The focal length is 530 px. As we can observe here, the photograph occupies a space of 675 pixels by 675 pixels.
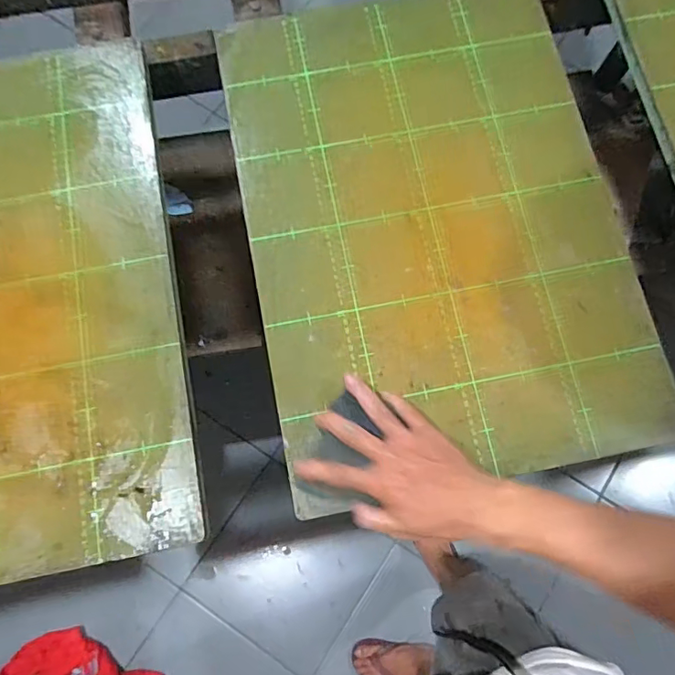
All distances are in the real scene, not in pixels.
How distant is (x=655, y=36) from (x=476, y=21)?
21.7cm

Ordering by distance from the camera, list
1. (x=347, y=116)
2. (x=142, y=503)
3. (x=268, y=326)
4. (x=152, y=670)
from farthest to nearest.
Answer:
1. (x=152, y=670)
2. (x=347, y=116)
3. (x=268, y=326)
4. (x=142, y=503)

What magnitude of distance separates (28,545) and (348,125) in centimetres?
55.3

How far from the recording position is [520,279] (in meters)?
0.560

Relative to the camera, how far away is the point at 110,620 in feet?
4.447

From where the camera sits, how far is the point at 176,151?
1337mm

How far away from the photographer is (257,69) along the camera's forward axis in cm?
66.9

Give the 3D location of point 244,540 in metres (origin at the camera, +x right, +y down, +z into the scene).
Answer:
(-0.246, 0.545, 1.369)

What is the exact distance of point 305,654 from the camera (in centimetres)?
126.5

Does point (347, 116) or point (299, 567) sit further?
point (299, 567)

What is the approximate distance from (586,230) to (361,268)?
24.8 cm

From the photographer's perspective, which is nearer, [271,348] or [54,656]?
[271,348]

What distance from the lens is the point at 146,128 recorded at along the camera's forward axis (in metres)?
0.656

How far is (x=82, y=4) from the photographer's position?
2.361 feet

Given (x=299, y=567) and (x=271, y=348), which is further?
(x=299, y=567)

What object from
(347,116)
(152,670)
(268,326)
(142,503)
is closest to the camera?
(142,503)

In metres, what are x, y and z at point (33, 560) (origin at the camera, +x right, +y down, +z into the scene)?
(-0.284, 0.210, 0.491)

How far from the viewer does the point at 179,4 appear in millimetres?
876

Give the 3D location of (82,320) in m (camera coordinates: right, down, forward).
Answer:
(-0.263, -0.014, 0.573)

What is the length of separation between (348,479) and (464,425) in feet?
0.429

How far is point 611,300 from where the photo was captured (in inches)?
21.34

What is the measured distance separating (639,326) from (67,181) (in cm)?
64.4

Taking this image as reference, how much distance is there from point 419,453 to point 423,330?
146mm
